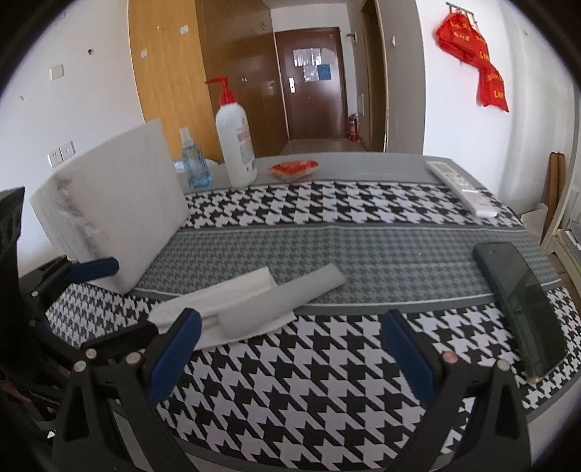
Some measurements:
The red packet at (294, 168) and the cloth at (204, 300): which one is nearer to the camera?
cloth
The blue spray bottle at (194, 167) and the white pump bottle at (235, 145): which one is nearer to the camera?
white pump bottle
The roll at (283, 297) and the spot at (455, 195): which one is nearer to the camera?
roll at (283, 297)
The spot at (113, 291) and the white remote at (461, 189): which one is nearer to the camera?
spot at (113, 291)
